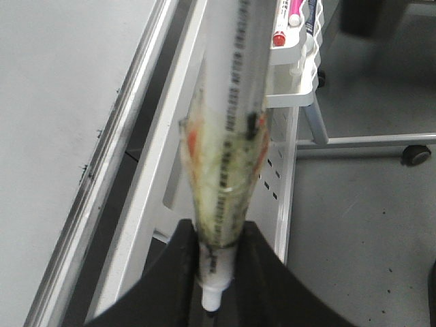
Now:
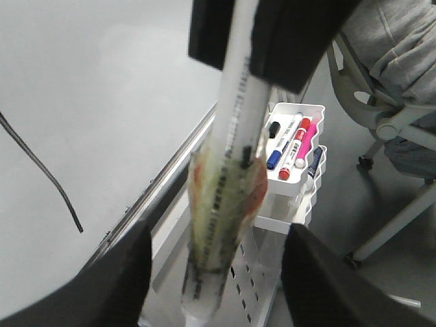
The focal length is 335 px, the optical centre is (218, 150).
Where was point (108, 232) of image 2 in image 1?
[85, 166]
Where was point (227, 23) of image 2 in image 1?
moved
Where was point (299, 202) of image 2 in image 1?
[302, 68]
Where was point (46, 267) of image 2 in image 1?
[18, 230]
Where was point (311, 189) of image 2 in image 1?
[313, 49]
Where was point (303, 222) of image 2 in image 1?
[311, 88]
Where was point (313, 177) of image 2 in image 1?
[312, 34]
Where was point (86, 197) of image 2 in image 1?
[33, 134]
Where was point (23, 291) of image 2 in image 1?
[0, 266]
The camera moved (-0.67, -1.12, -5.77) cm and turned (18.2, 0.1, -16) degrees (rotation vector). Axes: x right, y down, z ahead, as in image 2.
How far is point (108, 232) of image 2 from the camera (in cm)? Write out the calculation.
Same point in image 1: (85, 166)
Lens distortion: small
Corrected for the turn = (85, 166) rotated by (-18.2, -0.1, 16) degrees = (63, 236)
Parallax in x = 63 − 108 = -45 px
Pixels from centre = 63 − 218 = -155 px
Depth = (focal length × move right − pixels from centre × move ahead) ÷ parallax = (335 × (-0.67) − (-155) × (-5.77)) ÷ (-45) = (-224.45 − 894.35) ÷ (-45) = -1118.8 ÷ (-45) = 24.9 cm
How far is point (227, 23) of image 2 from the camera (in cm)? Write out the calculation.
Same point in image 1: it moved, so can't triangulate
Depth by eye ≈ 9.3 cm
